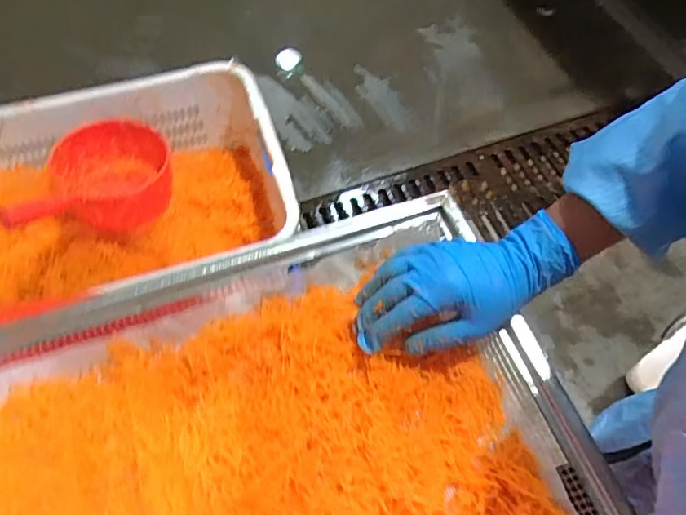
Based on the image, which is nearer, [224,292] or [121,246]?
[224,292]

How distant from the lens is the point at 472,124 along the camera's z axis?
1.58m

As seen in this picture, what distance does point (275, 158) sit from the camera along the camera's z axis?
2.902 feet

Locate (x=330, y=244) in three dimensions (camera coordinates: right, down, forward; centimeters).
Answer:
(-1.2, -1.3, 49.7)

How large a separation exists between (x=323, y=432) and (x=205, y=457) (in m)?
0.10

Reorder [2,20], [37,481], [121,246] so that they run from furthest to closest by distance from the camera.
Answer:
[2,20] > [121,246] > [37,481]

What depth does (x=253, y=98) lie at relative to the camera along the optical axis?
938 millimetres

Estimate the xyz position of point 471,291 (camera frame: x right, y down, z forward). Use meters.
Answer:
(0.103, 0.027, 0.414)

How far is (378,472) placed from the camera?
420 mm

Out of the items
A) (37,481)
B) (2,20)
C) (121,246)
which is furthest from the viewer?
(2,20)

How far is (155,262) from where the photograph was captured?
101.7 cm

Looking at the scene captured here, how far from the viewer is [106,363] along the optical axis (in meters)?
0.46

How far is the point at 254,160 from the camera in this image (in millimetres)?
1139

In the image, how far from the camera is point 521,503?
40.6 cm

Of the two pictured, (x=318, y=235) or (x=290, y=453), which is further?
(x=318, y=235)

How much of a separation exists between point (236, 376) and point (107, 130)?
2.322 ft

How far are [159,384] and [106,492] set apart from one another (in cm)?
9.0

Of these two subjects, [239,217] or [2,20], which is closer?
[239,217]

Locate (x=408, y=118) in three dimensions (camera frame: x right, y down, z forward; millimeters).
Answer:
(199, -423, 1570)

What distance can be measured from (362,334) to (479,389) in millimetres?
113

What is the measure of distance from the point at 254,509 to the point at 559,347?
1.04m

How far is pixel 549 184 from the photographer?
5.011 ft

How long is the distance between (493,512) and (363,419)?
12.4 cm
